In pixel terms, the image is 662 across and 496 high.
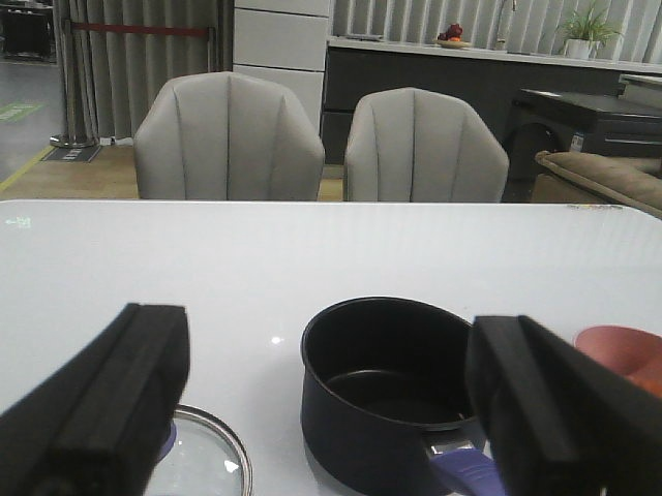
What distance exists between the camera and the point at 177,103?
130.1 cm

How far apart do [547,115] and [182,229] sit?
187.1cm

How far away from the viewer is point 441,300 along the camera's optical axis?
677 mm

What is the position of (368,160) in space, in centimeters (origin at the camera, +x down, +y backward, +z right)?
(-17.4, -136.6, 10.0)

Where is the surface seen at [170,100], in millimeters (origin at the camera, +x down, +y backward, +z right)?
(-315, -1289, -409)

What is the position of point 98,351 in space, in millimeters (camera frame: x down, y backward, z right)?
(22, -87, -40)

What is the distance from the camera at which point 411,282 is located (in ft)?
2.345

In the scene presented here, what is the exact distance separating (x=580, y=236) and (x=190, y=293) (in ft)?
2.306

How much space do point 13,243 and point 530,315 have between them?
70.8 cm

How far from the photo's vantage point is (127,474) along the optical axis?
2.94 inches

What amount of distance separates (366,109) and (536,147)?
1004 mm

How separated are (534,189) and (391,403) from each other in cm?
167.1

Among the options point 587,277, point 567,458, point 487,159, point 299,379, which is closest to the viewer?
point 567,458

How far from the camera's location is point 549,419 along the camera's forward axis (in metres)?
0.079

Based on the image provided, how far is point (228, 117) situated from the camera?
54.10 inches

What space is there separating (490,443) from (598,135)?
2155 millimetres

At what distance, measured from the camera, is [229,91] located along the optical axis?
4.501 feet

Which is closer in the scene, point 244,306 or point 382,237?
point 244,306

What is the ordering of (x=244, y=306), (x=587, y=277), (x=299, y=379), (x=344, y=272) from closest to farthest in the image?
(x=299, y=379)
(x=244, y=306)
(x=344, y=272)
(x=587, y=277)

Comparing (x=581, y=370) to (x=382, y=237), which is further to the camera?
(x=382, y=237)

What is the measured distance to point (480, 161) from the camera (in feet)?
4.687

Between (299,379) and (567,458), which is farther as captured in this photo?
(299,379)

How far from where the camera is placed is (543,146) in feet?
6.639
